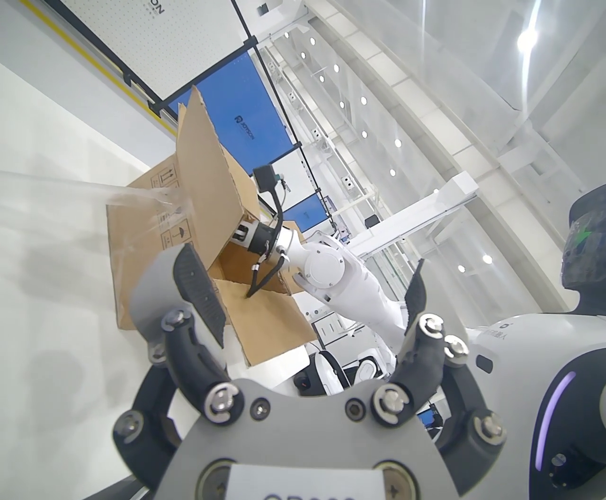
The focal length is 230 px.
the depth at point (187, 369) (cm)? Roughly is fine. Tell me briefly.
Point (187, 369) has a depth from the camera of 7 centimetres.
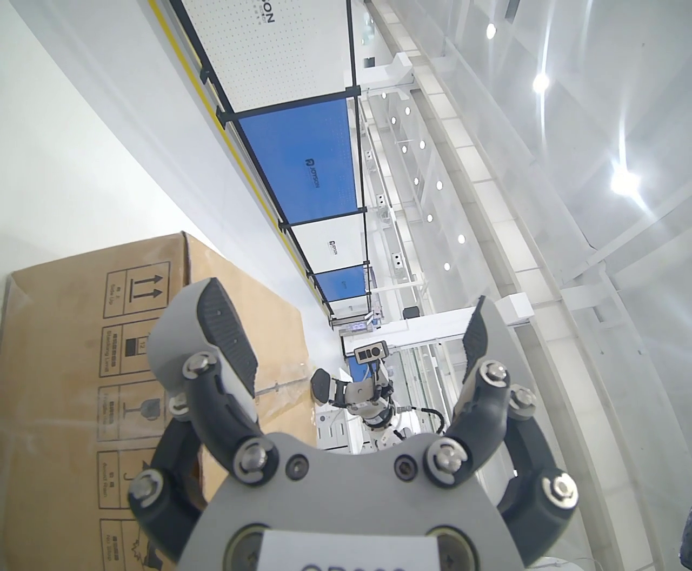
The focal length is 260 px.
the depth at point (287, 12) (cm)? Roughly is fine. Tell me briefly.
Point (287, 12) has a depth from the camera of 159 centimetres.
